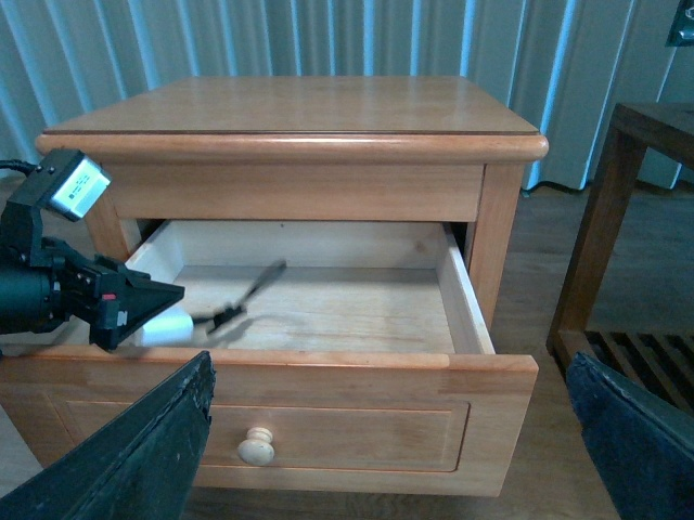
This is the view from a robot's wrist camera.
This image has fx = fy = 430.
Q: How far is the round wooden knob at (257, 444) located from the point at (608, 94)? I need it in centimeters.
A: Roughly 158.3 cm
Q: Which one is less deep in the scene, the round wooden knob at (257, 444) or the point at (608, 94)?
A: The round wooden knob at (257, 444)
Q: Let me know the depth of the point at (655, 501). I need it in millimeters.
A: Roughly 75 mm
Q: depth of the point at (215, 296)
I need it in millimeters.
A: Roughly 518 mm
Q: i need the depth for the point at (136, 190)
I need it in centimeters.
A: Roughly 43.4 cm
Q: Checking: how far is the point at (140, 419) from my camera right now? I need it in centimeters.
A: Roughly 7.4 cm
